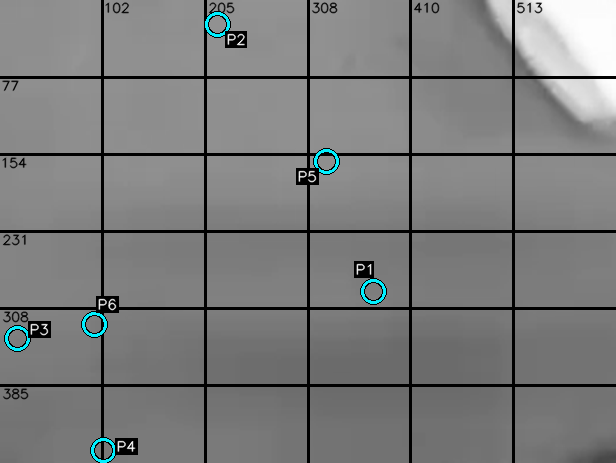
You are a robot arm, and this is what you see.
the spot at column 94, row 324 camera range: 57.6 centimeters.
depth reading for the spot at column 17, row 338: 57.7 centimeters.
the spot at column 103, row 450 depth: 59.1 centimeters.
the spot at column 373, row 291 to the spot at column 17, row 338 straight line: 22.9 centimeters.
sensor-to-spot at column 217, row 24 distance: 54.6 centimeters.
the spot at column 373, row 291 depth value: 57.8 centimeters.
